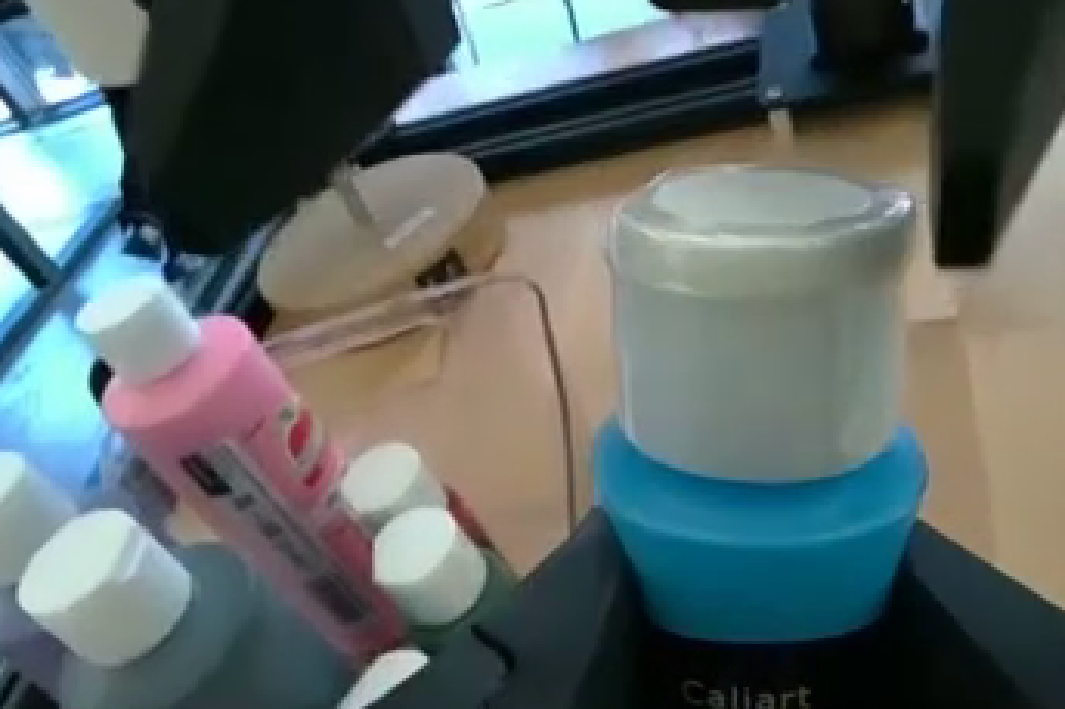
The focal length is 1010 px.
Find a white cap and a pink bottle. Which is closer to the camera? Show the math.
White cap: at (103, 592), depth ≈ 20.8 cm
Pink bottle: at (205, 413), depth ≈ 29.9 cm
Compare the depths: 20.8 < 29.9
Answer: white cap
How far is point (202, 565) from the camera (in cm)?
23.2
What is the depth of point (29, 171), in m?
3.334
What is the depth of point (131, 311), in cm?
28.8
